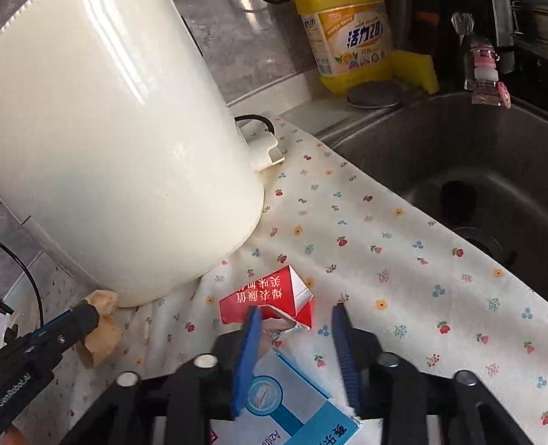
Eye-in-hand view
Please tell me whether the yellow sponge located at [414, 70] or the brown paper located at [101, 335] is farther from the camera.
yellow sponge
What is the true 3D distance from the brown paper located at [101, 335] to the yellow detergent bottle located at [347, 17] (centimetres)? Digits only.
45
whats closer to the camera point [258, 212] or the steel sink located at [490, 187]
point [258, 212]
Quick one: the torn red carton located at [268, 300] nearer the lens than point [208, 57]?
Yes
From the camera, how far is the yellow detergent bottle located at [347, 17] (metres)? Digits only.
0.29
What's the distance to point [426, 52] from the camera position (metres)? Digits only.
0.35
